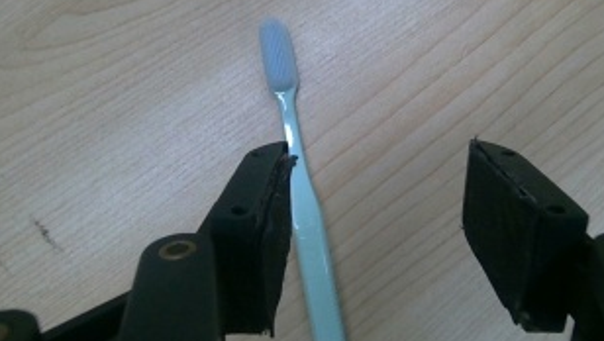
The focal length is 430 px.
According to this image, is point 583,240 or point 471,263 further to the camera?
point 471,263

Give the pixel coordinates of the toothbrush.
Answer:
(299,173)

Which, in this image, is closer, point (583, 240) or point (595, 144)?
point (583, 240)

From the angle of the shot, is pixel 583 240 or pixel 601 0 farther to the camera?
pixel 601 0

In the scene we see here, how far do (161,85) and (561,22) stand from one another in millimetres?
168

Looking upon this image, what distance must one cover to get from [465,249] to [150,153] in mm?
136

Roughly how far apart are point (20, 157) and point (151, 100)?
58 millimetres

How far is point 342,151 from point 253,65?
1.98 inches

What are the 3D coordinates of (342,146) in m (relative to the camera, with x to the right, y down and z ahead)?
(0.017, -0.010, 0.174)

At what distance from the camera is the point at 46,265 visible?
0.182 meters

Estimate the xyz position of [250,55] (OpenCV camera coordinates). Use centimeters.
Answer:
(-2.1, -4.7, 17.4)

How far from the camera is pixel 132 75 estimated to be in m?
0.176

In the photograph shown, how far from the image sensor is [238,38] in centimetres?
17.4

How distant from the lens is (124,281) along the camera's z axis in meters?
0.181

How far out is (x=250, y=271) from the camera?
75 mm

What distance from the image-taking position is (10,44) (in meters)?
0.178

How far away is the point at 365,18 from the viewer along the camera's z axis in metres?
0.171

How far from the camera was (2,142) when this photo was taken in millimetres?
180
